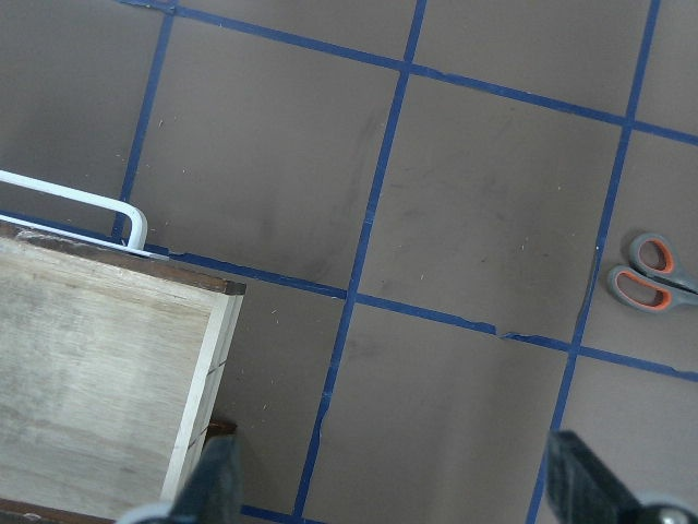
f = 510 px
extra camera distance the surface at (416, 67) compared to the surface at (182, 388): 0.12m
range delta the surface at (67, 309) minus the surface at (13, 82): -0.11m
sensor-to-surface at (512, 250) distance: 0.52m
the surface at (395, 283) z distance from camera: 0.52m
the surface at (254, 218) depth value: 0.51m
